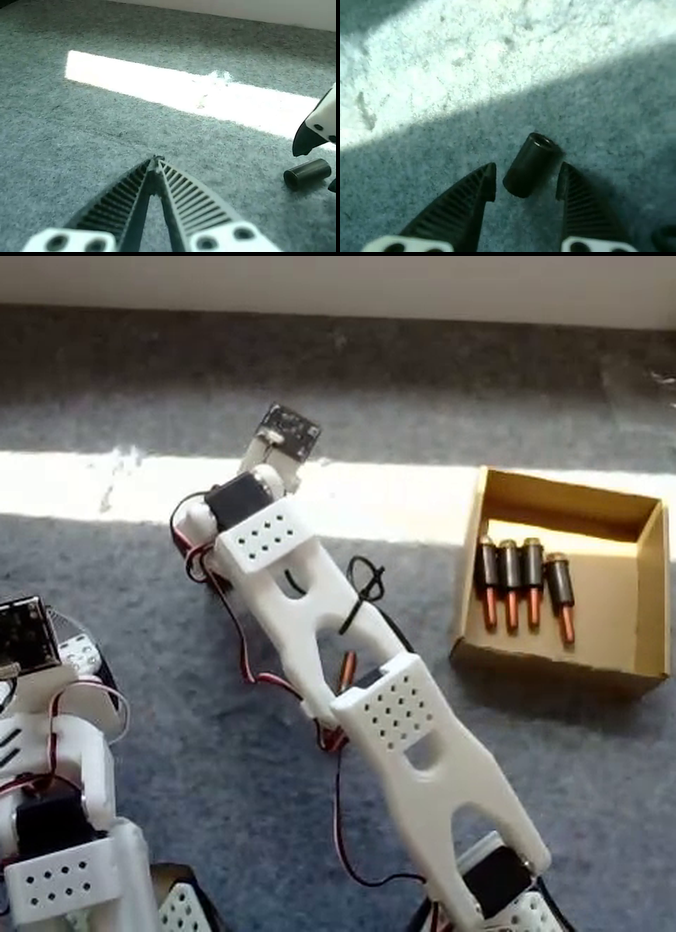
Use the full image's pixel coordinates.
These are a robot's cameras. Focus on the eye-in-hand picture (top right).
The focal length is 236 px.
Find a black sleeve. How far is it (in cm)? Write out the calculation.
Location: (530, 163)
Edges: (516, 196), (550, 139)
Apparent size = sqrt((550 - 516)^2 + (196 - 139)^2) = 66 px
Actual size ≈ 3.7 cm
Distance from the camera = focal length * actual size / apparent size = 236 * 3.7 / 66 = 13.2 cm
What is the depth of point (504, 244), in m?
0.162
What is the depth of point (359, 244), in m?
0.218
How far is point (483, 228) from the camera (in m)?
0.164
